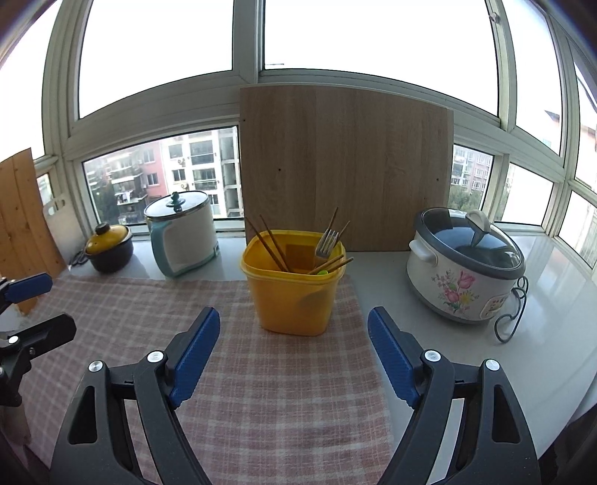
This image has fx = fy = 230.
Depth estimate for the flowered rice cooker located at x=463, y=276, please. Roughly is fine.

approximately 306 mm

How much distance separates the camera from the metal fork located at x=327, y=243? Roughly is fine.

approximately 348 mm

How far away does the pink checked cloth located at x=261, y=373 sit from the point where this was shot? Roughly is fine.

approximately 306 mm

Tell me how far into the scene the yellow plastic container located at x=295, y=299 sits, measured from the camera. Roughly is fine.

approximately 308 mm

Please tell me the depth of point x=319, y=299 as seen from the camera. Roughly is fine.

approximately 308 mm

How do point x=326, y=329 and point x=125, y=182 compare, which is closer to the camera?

point x=326, y=329

